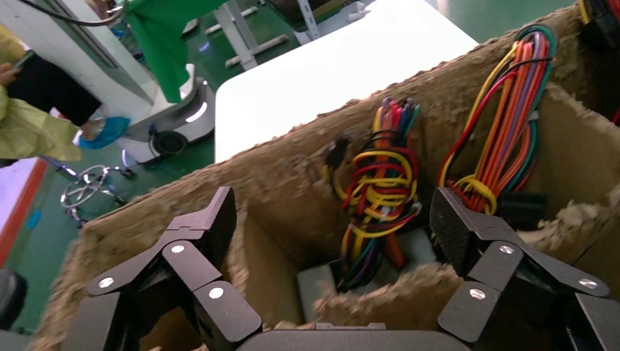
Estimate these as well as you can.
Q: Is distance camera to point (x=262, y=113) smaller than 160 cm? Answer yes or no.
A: Yes
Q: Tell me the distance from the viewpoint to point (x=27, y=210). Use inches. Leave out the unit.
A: 79.6
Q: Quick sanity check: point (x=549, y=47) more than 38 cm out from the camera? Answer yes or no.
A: No
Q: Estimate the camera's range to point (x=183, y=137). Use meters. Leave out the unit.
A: 1.789
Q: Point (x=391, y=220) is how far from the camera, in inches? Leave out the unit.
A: 8.3
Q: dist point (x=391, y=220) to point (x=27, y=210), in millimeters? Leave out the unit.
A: 2616
